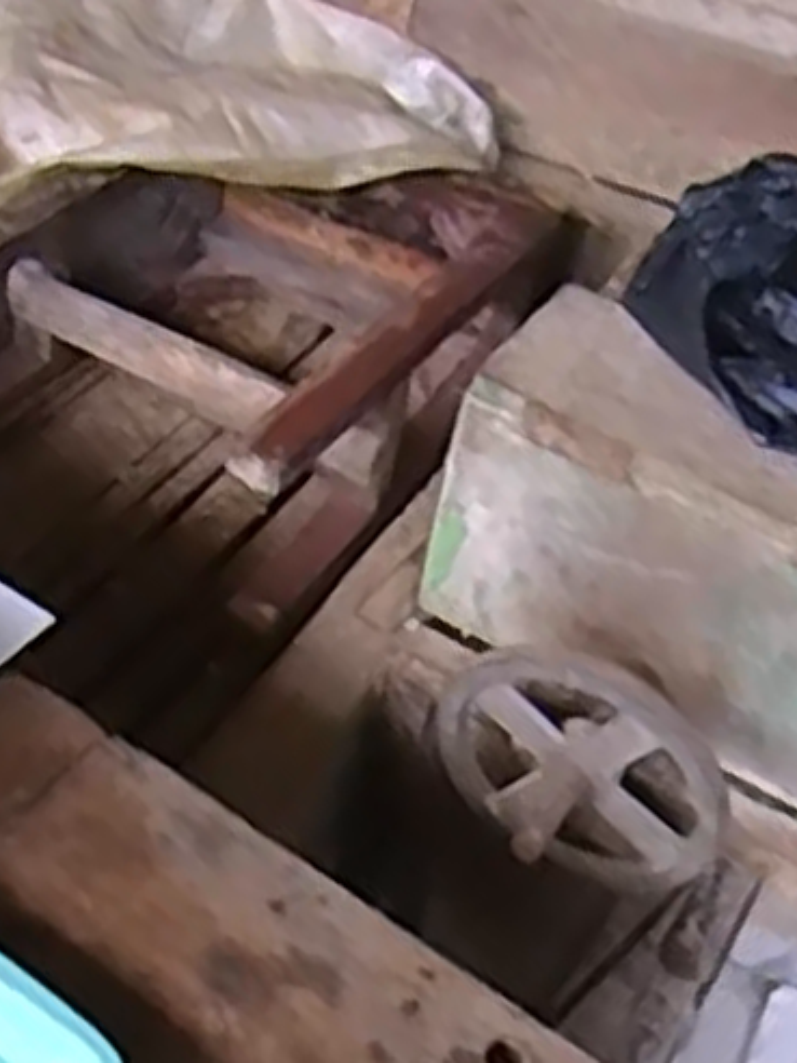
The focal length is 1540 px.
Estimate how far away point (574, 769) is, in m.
0.960
